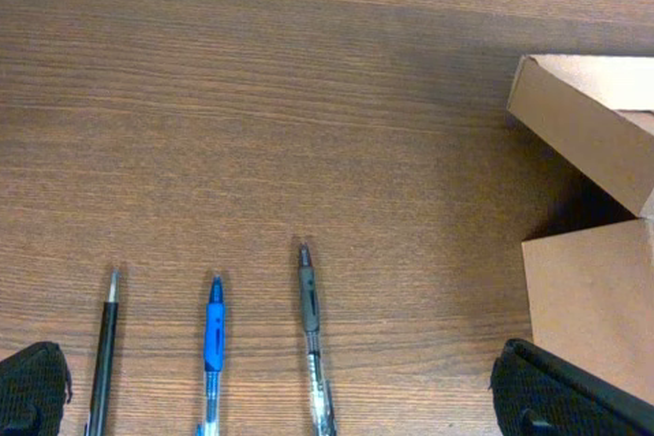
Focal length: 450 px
[request] A tray lid slides in from the camera's right side. Which is hidden first: the blue pen at x=213, y=341 or the black pen at x=98, y=405?
[reply] the blue pen
[request] Turn this photo upside down. Is the blue pen at x=213, y=341 then to the right or left of the gripper?
[reply] right
[request] If the image were rotated 180 degrees, which side of the black pen at x=98, y=405 would the grey pen at x=320, y=384 be on, right or left?
[reply] left
